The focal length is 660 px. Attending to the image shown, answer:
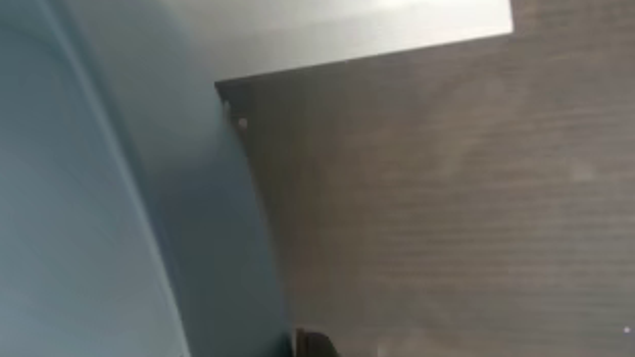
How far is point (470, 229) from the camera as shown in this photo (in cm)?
13.5

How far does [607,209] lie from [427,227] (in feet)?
0.106

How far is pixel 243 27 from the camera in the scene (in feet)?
0.460

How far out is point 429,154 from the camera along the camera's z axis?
135mm

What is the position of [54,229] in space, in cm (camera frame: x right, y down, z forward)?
(-5.5, 1.1, 13.3)

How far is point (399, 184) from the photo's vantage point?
0.452ft

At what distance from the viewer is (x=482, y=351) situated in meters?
0.140

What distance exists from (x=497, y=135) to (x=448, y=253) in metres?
0.026

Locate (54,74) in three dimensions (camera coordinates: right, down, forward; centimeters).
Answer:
(-5.1, -2.0, 12.3)

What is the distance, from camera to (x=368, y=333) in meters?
0.146

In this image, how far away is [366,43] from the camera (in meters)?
0.133

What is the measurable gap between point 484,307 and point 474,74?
4.6cm

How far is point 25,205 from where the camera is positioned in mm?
135

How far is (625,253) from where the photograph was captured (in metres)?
0.128

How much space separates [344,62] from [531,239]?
50mm

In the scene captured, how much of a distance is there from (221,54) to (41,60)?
1.51 inches

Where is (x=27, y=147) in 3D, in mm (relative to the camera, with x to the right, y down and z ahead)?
(-60, -6, 131)
